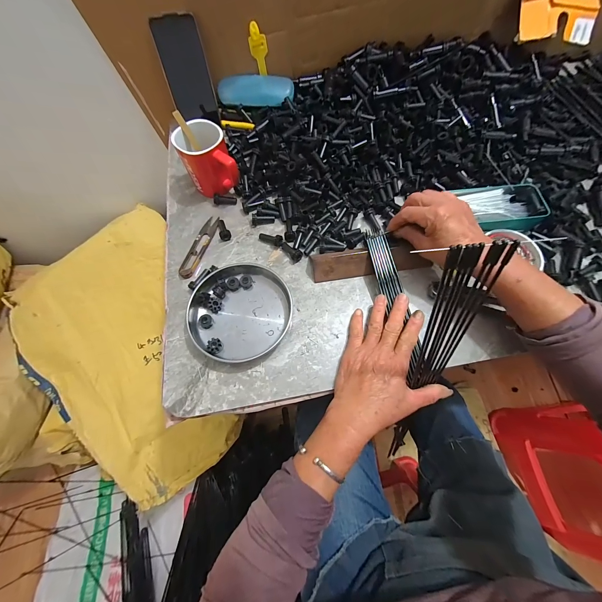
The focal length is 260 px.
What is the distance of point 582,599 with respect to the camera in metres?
0.20

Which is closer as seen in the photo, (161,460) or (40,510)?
(161,460)

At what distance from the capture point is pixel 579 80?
1.725ft

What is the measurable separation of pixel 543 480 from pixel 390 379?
3.217ft

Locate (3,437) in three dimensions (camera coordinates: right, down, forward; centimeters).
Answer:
(-74.9, 34.5, 65.8)

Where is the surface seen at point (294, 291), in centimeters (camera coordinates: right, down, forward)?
(-1.0, -1.4, 39.2)

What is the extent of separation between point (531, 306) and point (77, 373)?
965 millimetres

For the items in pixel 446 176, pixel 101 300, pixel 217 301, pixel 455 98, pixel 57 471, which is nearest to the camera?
pixel 217 301

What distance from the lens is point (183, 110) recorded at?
1.999 ft

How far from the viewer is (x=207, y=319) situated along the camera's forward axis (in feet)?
1.21

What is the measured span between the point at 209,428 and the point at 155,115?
0.80m

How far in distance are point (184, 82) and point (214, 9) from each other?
6.46 inches

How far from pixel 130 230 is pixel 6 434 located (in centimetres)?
60.6

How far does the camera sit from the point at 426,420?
0.55 metres

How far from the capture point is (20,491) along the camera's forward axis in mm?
1098

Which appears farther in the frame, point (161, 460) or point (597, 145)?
point (161, 460)

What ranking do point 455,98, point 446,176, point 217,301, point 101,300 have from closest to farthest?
1. point 217,301
2. point 446,176
3. point 455,98
4. point 101,300

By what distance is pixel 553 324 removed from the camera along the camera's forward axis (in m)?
0.28

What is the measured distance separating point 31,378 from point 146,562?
769 millimetres

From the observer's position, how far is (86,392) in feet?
2.32

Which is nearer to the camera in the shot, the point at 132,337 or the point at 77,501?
the point at 132,337

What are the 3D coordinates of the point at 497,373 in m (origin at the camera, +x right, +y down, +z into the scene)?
(0.859, 0.318, 1.144)

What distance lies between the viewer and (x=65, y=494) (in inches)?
40.71
